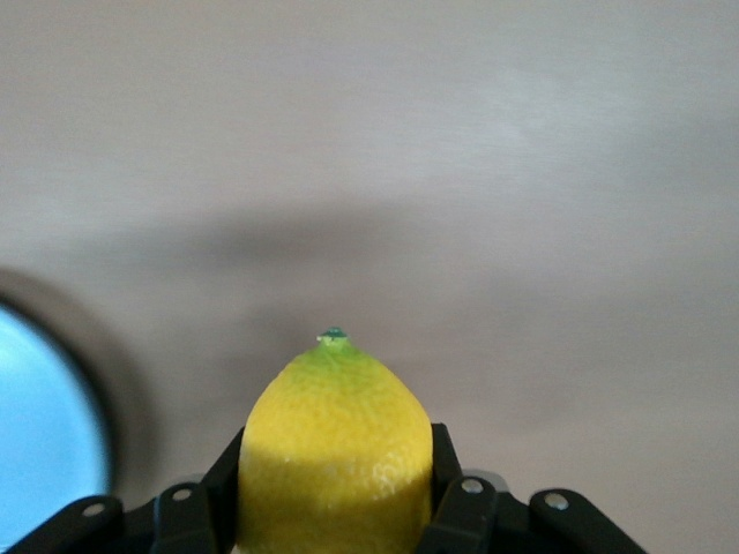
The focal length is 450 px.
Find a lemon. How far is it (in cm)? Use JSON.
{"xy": [335, 458], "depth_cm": 11.0}
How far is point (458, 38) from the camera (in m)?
0.21
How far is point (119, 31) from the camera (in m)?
0.22
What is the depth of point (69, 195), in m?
0.24
